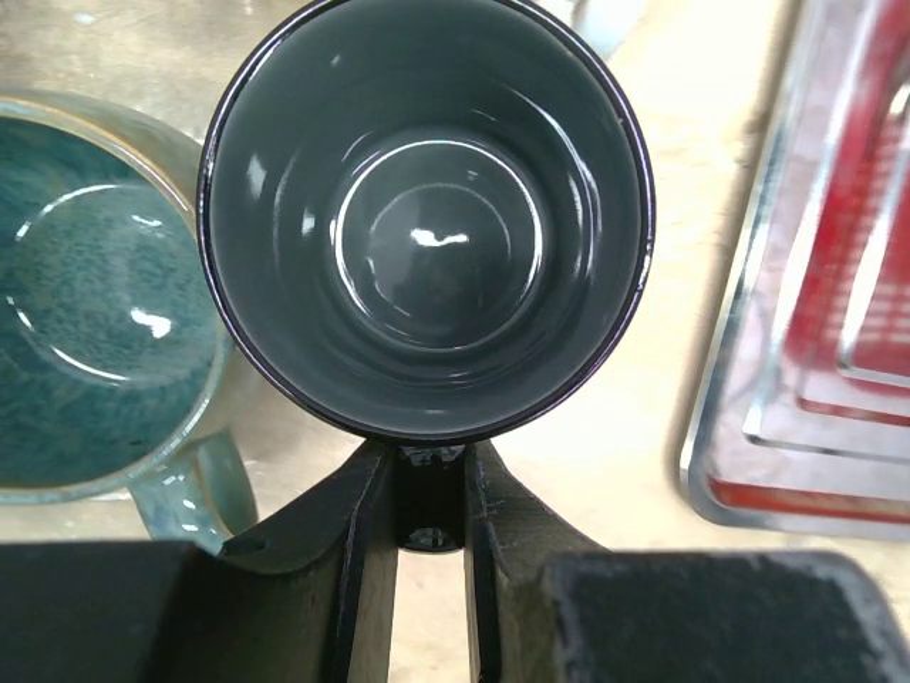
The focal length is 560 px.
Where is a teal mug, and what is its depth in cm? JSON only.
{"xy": [124, 376], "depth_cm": 19.7}
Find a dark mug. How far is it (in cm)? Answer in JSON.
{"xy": [424, 207], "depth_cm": 14.4}
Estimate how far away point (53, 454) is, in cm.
16.1
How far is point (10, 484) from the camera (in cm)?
13.2
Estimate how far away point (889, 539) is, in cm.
30.8
